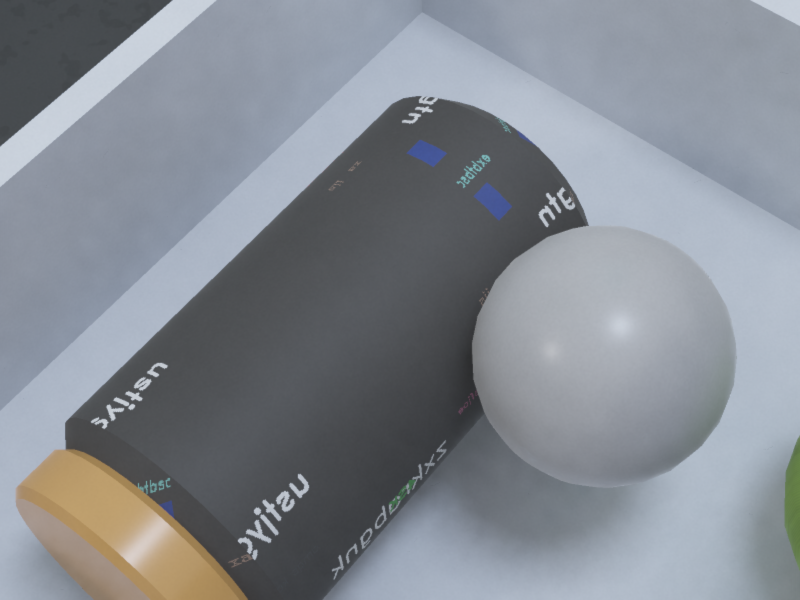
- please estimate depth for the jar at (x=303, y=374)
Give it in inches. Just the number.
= 12.3
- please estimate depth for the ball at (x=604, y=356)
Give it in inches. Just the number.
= 11.5
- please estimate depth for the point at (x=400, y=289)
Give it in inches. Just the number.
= 12.8
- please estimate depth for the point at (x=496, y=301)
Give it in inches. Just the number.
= 12.2
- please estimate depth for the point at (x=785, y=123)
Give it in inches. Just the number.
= 15.1
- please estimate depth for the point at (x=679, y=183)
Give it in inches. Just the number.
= 16.6
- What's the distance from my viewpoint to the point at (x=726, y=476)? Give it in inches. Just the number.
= 14.7
